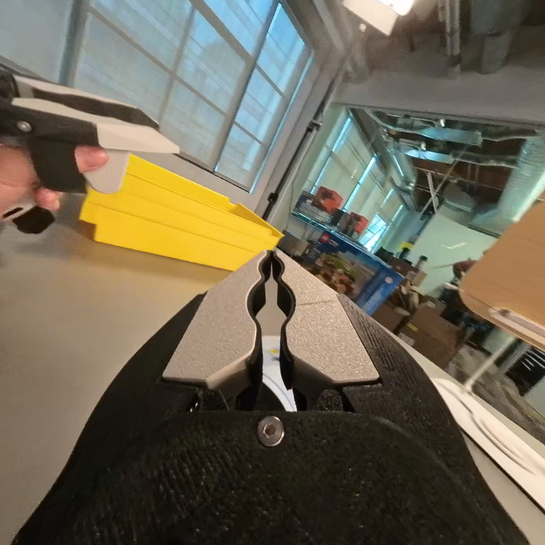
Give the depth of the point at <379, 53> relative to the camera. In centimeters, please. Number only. 288.9
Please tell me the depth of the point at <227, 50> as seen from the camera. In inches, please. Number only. 100.2
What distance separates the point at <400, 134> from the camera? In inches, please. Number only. 153.8
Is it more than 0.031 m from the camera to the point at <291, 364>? yes
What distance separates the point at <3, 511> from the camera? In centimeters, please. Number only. 9.1
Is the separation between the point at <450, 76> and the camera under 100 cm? no
